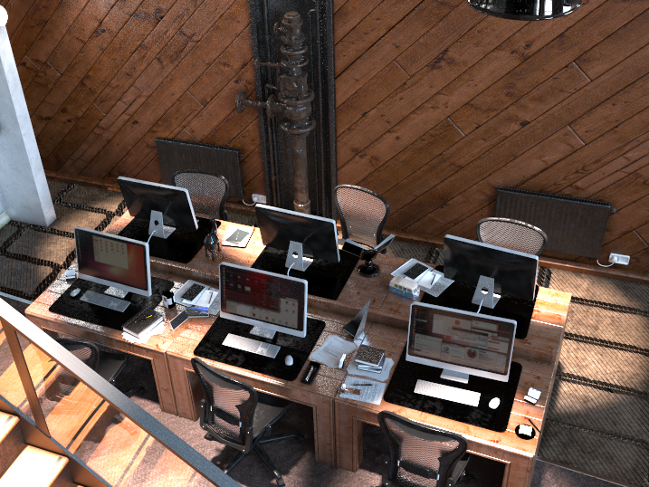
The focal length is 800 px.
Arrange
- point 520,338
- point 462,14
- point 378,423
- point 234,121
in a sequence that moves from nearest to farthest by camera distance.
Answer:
point 378,423, point 520,338, point 462,14, point 234,121

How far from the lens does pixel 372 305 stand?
21.3 feet

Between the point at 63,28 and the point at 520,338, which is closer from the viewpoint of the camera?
the point at 520,338

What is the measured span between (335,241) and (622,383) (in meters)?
2.62

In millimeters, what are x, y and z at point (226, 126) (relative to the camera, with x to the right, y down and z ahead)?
(-1031, -1236, 8394)

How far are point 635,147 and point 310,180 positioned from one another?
10.7 ft

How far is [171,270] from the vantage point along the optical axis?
6854mm

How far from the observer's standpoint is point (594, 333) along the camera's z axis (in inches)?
285

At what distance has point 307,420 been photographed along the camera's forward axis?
21.3ft

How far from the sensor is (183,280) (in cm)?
680

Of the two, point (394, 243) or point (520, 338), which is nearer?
point (520, 338)

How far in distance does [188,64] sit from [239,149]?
103 cm

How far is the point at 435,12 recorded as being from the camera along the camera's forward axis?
697 cm

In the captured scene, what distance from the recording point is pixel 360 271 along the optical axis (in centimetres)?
681

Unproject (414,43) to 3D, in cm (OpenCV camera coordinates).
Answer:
(80, -178, 720)

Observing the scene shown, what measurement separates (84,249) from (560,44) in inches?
170

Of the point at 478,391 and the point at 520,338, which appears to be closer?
the point at 478,391

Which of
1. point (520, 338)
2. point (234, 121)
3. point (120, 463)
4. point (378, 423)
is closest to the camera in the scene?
point (120, 463)

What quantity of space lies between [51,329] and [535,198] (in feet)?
14.7

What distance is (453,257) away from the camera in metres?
6.35

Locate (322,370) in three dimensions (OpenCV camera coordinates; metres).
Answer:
(-0.02, 0.93, 5.91)

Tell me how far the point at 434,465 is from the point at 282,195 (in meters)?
4.24

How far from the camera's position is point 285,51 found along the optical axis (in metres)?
7.42
